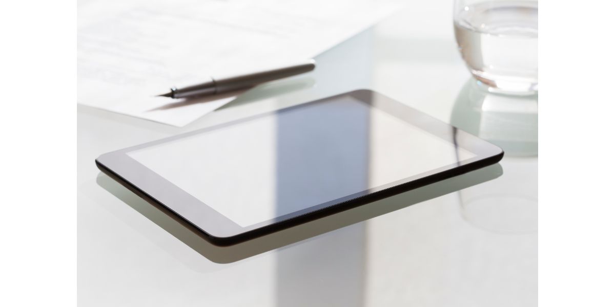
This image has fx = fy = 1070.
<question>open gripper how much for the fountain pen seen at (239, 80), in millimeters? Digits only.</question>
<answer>10</answer>
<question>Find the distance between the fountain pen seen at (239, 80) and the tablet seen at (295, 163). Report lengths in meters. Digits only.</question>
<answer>0.161</answer>
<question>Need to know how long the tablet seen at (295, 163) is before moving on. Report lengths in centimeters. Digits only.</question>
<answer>22.5</answer>
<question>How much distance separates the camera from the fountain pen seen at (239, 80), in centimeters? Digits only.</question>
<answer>75.1</answer>
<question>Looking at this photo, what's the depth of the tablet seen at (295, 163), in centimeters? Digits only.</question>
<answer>60.6</answer>
